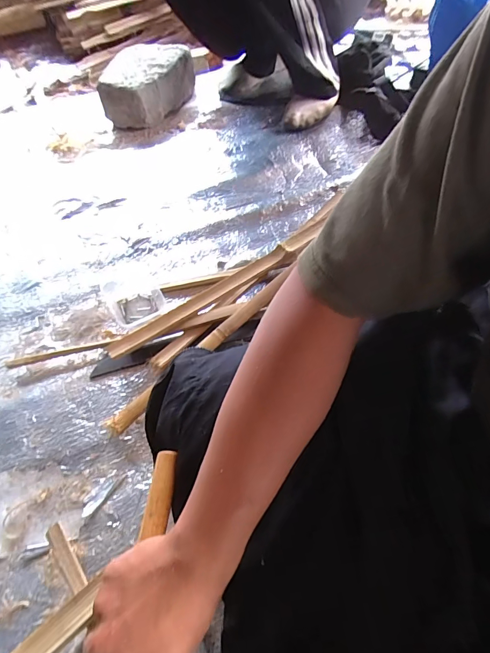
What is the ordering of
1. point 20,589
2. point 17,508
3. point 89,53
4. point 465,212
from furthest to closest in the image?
point 89,53 → point 17,508 → point 20,589 → point 465,212

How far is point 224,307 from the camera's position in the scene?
0.599 m

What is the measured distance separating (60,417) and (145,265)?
0.297 metres

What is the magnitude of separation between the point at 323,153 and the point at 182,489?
763mm

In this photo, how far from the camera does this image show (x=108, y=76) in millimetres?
869

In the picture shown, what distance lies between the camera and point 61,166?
858 mm

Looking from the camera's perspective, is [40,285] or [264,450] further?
[40,285]

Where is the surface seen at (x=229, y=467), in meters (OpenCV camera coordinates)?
(-0.012, 0.110, 0.280)

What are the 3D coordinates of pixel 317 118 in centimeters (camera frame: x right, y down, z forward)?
(16.7, -46.7, 86.7)

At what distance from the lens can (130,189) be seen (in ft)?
2.559

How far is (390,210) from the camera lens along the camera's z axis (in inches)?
9.76

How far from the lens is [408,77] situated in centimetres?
84.2

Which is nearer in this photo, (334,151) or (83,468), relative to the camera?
(83,468)

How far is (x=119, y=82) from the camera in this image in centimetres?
85.8

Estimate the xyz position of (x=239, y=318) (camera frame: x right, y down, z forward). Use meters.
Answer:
(-0.007, -0.009, 0.573)

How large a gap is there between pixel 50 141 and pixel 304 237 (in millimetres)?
645

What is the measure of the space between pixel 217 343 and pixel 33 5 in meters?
1.231

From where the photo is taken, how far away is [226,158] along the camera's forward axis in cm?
83.8

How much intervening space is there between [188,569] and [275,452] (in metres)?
0.106

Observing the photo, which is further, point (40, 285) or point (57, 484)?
point (40, 285)

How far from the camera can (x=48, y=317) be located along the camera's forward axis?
0.638 metres

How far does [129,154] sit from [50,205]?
0.209 metres

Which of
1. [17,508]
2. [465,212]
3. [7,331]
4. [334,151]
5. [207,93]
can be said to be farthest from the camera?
[207,93]
